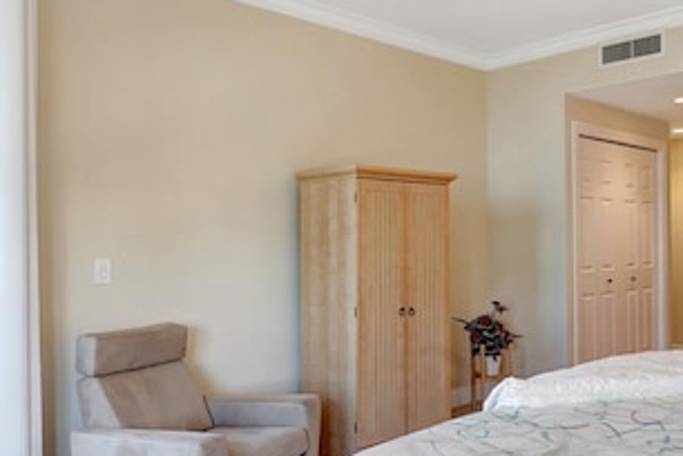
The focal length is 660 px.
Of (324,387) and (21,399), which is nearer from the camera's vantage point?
(21,399)

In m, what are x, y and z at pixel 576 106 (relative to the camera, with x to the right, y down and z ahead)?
(1.80, -0.92, 4.92)

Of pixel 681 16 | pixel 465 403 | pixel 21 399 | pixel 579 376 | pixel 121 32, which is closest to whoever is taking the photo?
pixel 579 376

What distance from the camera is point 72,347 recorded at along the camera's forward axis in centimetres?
321

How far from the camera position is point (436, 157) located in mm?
4947

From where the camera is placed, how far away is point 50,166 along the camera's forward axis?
3194mm

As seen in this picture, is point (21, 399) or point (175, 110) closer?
point (21, 399)

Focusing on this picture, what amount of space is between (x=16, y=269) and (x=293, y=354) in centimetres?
169

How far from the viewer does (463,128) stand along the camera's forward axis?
516cm

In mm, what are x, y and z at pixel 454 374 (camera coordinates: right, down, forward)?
(859, 1103, 4887)

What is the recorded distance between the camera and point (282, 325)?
4.01m

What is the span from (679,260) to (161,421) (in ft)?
20.3

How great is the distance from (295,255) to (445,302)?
976 mm

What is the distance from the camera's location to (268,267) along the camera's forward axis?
3.97 metres

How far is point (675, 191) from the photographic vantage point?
7.20 metres

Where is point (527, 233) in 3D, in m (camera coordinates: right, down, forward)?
(1.47, 0.05, 5.06)

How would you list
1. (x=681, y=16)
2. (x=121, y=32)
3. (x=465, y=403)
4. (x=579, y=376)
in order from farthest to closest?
(x=465, y=403)
(x=681, y=16)
(x=121, y=32)
(x=579, y=376)

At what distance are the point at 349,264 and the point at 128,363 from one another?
49.2 inches

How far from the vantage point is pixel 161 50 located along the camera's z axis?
3.58 m

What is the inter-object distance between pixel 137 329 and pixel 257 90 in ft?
5.13

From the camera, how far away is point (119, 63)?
344 cm

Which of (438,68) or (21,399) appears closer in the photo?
(21,399)

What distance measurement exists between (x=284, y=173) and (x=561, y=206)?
7.02 feet
